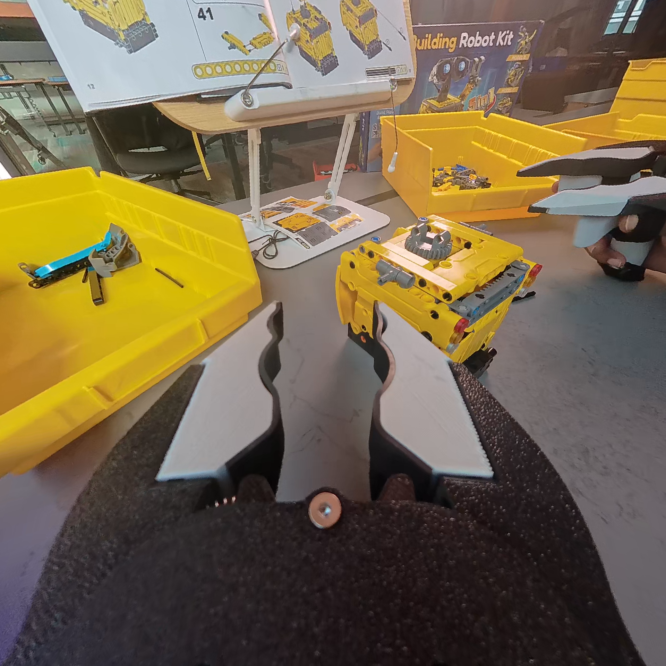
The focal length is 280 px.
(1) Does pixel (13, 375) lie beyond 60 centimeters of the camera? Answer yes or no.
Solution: No
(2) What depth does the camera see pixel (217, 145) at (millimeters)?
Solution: 3308
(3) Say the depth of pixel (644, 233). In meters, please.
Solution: 0.25
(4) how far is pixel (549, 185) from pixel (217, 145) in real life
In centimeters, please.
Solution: 392
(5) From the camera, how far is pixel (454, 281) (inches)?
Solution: 6
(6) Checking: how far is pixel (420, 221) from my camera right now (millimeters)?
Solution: 200
